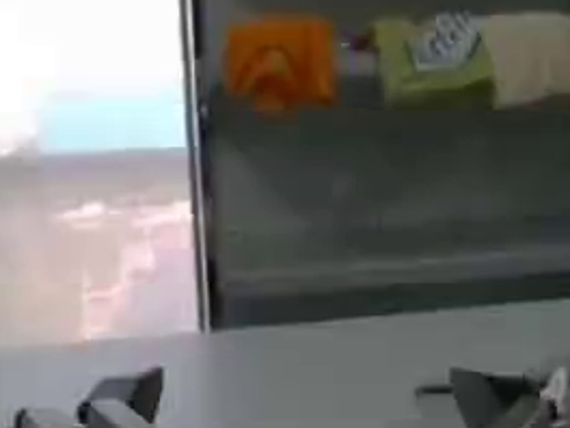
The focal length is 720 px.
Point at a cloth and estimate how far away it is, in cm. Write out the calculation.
Position in the image: (279, 50)
Edge pixels: (227, 63), (333, 63)
Size in the image = 333 - 227 = 106 px
Physical size ~ 17.4 cm
Depth = focal length * physical size / size in the image = 720 * 17.4 / 106 = 118.2 cm
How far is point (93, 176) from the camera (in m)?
1.735
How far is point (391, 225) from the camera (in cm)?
157.3
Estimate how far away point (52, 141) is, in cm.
172.5
